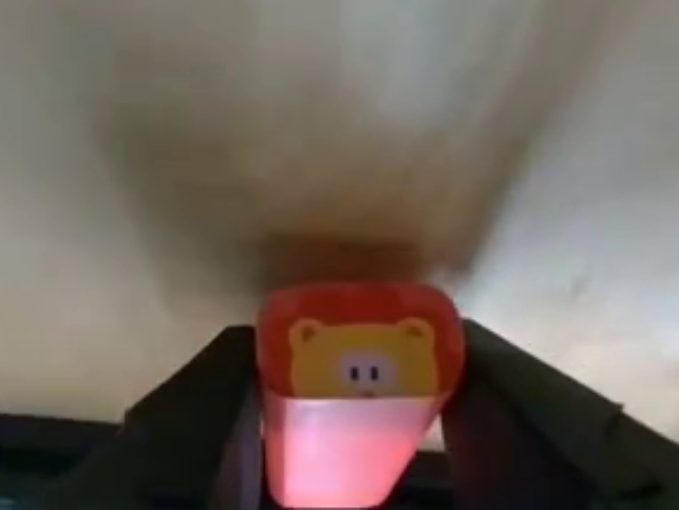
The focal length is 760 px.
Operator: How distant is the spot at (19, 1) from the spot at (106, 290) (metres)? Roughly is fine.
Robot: Straight line: 0.06 metres.
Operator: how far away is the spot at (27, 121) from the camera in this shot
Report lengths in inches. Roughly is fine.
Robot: I'd estimate 3 inches.
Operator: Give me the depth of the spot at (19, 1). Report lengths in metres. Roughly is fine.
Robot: Approximately 0.06 metres.
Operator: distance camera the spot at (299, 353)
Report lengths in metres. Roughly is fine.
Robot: The camera is 0.09 metres from the spot at (299, 353).
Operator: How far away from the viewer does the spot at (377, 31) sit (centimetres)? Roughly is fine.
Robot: I'd estimate 7 centimetres.
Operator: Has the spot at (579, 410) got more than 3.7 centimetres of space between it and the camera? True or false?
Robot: True
